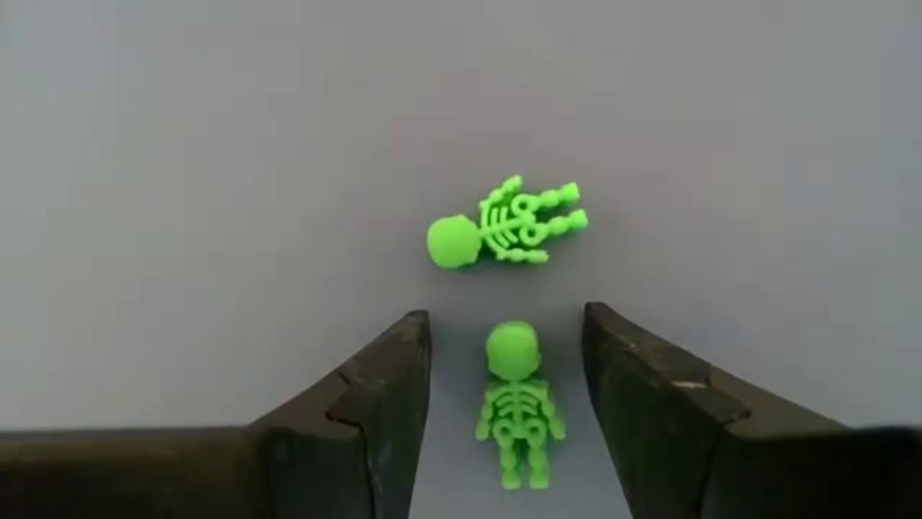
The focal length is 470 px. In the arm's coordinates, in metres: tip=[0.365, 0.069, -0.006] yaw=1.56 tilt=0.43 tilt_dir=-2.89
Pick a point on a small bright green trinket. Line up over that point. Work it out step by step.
Small bright green trinket: at (520, 417)
Going straight down, the gripper lands at: (504, 335)
Error right in the picture ≈ 0.004 m
Error up in the picture ≈ -0.018 m
Picture right, in the arm's axes = (cos(yaw), sin(yaw)) = (cos(1.56), sin(1.56)) = (0.011, 1.000)
Picture up, in the arm's axes = (-sin(yaw), cos(yaw)) = (-1.000, 0.011)
Move = error right · picture right + error up · picture up = 0.004 · (0.011, 1.000) + (-0.018) · (-1.000, 0.011) = (0.018, 0.004) m
Goal = tip + move = (0.365, 0.069) + (0.018, 0.004) = (0.383, 0.073) m
Length of the move = √(0.018² + 0.004²) = 0.018 m
Already lined up (within 0.02 m)? 0.018 < 0.02, so yes
